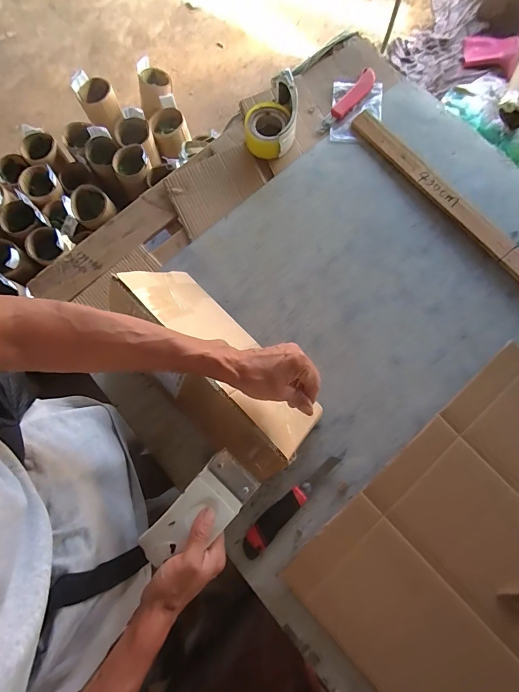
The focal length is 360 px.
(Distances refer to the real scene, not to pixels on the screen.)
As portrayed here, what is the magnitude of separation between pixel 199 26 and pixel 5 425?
2.11 meters

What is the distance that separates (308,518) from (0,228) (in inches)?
52.98

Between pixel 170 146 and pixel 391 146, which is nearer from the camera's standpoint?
pixel 391 146

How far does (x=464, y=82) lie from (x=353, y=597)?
207.7cm

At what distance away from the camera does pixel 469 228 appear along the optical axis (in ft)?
2.34

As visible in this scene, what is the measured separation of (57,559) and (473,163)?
38.16 inches

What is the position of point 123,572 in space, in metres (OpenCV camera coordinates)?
(-0.169, 0.281, 0.444)

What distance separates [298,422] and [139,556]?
29.0cm

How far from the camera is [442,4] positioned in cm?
172.0

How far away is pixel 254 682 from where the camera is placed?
75.5 cm

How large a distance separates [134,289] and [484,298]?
0.64m

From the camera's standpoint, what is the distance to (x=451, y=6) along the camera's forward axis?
1713 millimetres

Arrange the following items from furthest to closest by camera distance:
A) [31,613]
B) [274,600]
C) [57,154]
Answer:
[57,154]
[274,600]
[31,613]

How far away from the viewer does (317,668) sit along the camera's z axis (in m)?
0.58

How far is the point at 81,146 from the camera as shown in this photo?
1.28 meters

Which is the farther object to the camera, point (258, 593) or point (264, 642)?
point (264, 642)

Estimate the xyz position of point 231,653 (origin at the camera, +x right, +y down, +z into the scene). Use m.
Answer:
(-0.073, 0.797, 0.928)

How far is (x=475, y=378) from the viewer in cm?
65.6

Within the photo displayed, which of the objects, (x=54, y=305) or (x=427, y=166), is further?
(x=427, y=166)

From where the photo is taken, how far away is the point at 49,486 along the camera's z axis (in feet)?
1.25

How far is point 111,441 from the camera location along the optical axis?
1.688 ft

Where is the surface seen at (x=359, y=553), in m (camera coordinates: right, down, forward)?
(0.168, 0.347, 0.597)

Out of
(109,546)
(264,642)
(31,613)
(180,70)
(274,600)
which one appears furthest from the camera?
(180,70)
